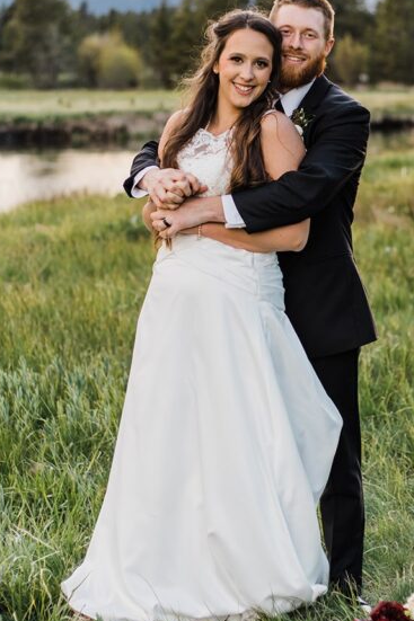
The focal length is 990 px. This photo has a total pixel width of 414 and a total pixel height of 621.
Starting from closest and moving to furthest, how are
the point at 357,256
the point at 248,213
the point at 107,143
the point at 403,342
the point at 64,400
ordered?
1. the point at 248,213
2. the point at 64,400
3. the point at 403,342
4. the point at 357,256
5. the point at 107,143

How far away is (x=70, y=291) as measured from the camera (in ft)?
30.2

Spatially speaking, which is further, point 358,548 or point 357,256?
point 357,256

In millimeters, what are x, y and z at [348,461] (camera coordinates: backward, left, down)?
(-3860, -544, 579)

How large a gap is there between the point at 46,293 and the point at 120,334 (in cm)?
183

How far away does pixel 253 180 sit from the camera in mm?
3603

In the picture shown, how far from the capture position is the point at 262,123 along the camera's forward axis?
3605 millimetres

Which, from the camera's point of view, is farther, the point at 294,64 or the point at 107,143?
the point at 107,143

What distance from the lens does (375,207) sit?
13775mm

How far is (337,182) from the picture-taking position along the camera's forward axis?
11.6 ft

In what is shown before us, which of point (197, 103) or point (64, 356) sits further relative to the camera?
point (64, 356)

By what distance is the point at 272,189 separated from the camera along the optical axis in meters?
3.48

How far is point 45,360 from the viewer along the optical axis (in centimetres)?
663

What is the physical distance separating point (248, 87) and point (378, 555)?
2.07 m

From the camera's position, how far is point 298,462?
3609mm

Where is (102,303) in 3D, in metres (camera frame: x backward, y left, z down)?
(-8.21, 0.86, -0.06)

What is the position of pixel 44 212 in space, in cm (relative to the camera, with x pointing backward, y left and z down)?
(-1713, 279, -169)

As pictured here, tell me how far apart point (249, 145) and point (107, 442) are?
2.22 meters

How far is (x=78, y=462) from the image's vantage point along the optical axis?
492 cm

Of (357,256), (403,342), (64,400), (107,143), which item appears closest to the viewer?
(64,400)

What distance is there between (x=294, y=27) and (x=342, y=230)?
79cm

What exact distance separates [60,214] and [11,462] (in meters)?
12.4

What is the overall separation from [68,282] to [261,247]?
6330mm
